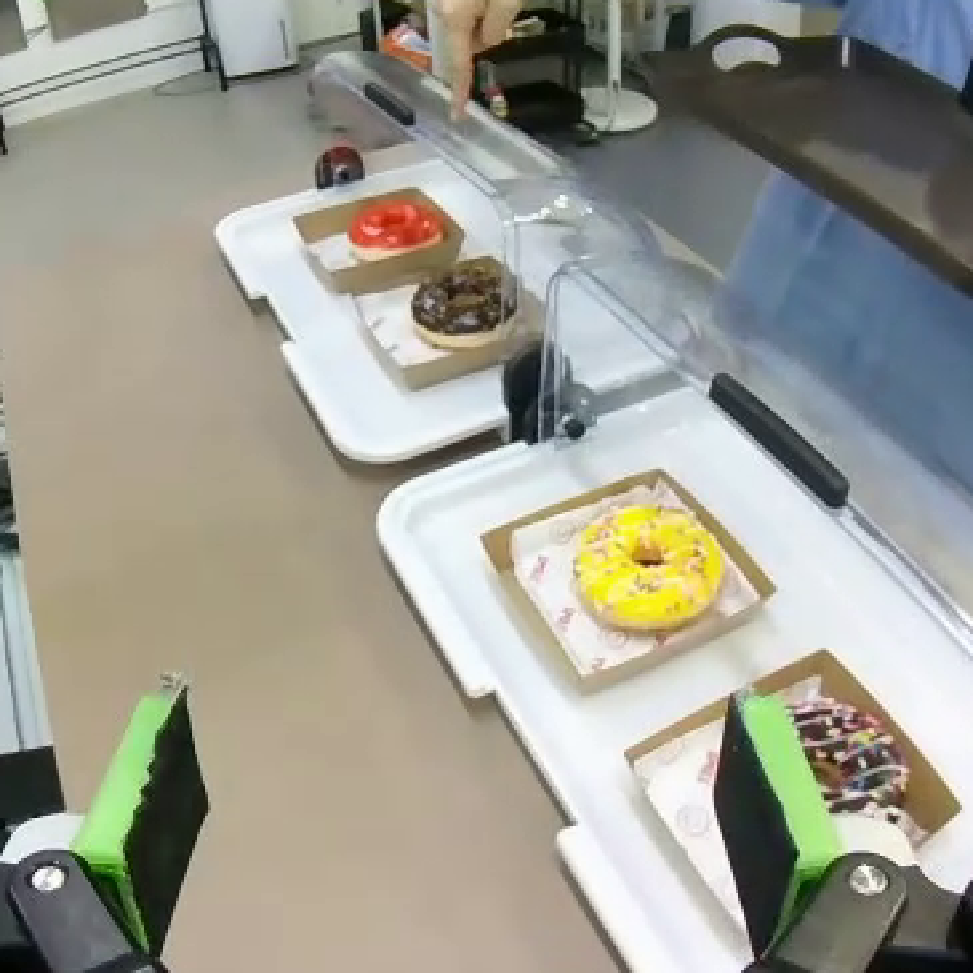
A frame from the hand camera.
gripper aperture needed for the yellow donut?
3.6 in
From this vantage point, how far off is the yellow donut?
22.9 in
